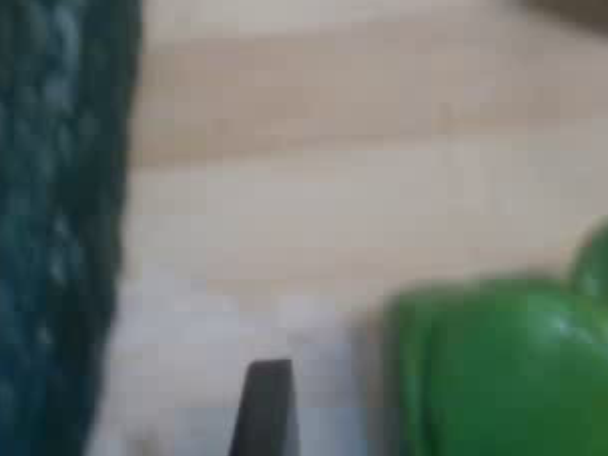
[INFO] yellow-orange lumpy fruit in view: NO
